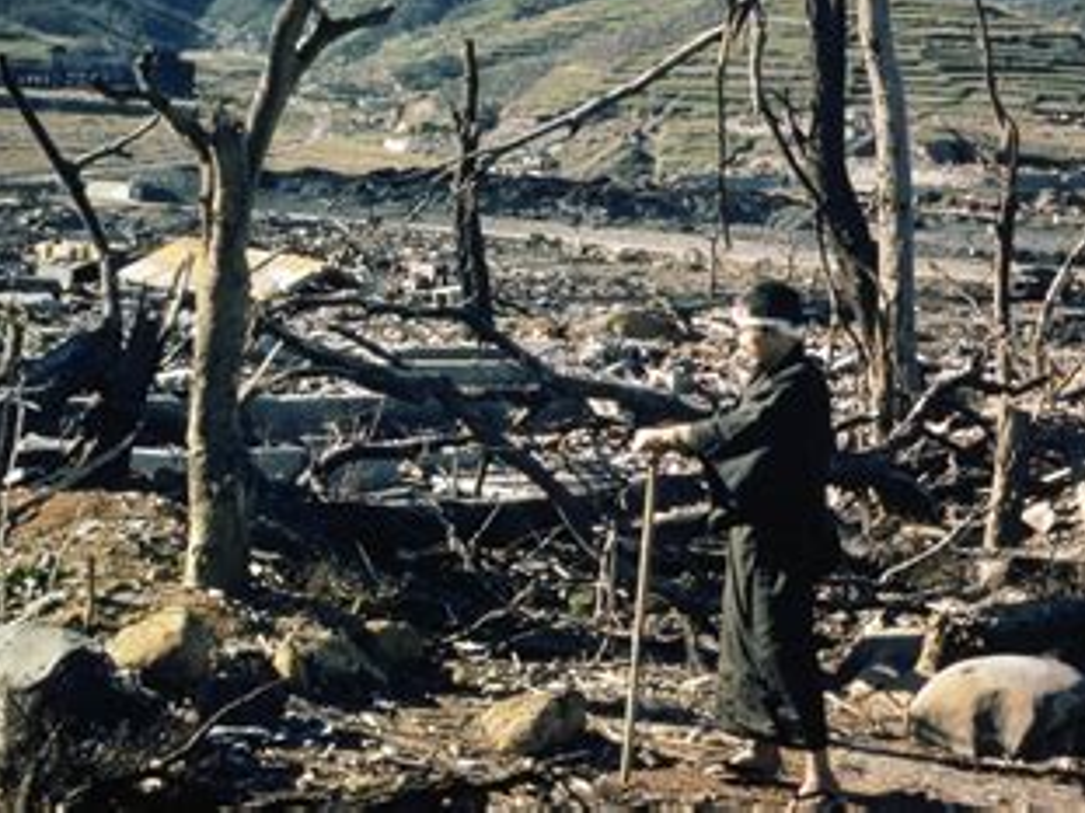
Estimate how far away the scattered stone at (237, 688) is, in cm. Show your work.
Opposite edges: (198, 692), (289, 692)
Physical span ≈ 29.7 cm
Span in pixels = 289 - 198 = 91 px
Focal length ≈ 1820 px
Depth = focal length × physical span / span in pixels = 1820 × 29.7 / 91 = 594.0 cm
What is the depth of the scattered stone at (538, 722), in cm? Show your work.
Opposite edges: (475, 727), (587, 719)
Physical span ≈ 36.4 cm
Span in pixels = √((587 - 475)² + (727 - 719)²) = 112 px
Depth = focal length × physical span / span in pixels = 1820 × 36.4 / 112 = 591.5 cm
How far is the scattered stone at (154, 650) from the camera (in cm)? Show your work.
Opposite edges: (106, 648), (216, 648)
Physical span ≈ 35.7 cm
Span in pixels = 216 - 106 = 110 px
Depth = focal length × physical span / span in pixels = 1820 × 35.7 / 110 = 590.7 cm
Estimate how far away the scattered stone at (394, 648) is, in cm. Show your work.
Opposite edges: (368, 643), (425, 643)
Physical span ≈ 20.9 cm
Span in pixels = 425 - 368 = 57 px
Depth = focal length × physical span / span in pixels = 1820 × 20.9 / 57 = 667.3 cm
